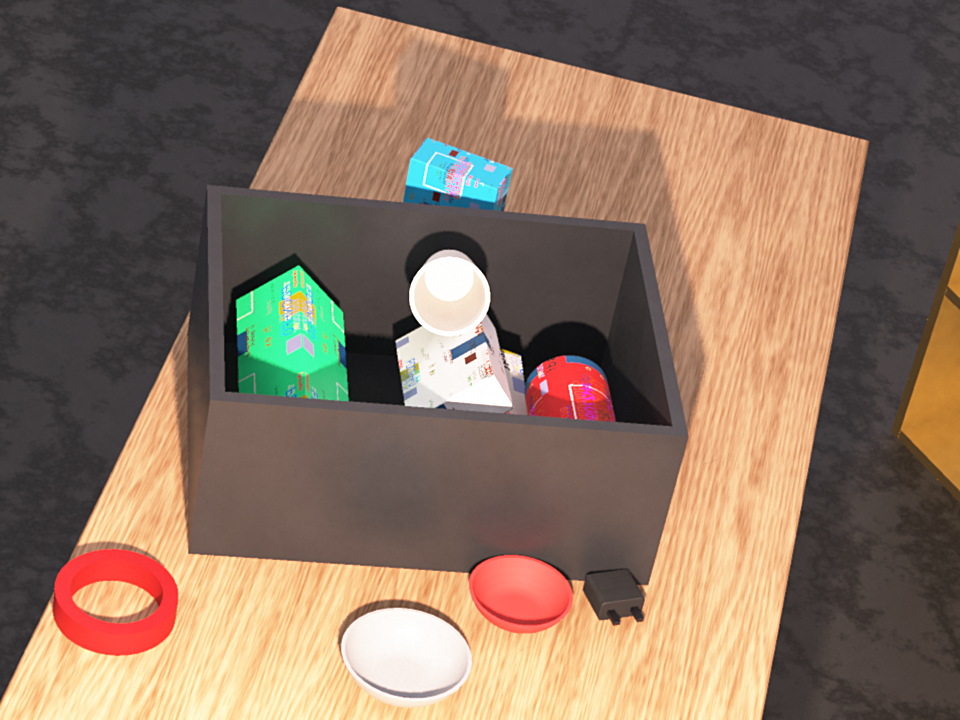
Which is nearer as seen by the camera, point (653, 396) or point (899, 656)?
point (653, 396)

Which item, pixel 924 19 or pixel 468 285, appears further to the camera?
pixel 924 19

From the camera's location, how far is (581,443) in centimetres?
251.1

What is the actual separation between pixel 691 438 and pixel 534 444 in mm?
319

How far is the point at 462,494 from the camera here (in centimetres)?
253.6

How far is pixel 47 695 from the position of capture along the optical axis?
7.870ft

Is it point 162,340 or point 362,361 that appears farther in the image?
point 162,340

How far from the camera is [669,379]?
8.441 ft

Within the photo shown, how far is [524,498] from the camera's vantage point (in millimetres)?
2545

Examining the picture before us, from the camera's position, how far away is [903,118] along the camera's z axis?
4.541m

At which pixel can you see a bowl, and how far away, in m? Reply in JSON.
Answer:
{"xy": [406, 657], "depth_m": 2.494}

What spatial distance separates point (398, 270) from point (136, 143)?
1488 millimetres

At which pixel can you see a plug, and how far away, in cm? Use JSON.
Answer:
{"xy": [614, 596], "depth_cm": 256.9}

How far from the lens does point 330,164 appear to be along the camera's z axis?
303.8 cm

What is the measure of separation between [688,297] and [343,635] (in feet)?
2.052

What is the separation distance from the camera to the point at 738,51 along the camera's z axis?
181.64 inches

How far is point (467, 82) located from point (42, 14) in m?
1.347

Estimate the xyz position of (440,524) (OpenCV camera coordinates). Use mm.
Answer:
(-33, 139, 2556)

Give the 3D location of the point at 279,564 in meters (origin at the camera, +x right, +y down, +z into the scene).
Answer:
(-0.170, 0.174, 2.563)
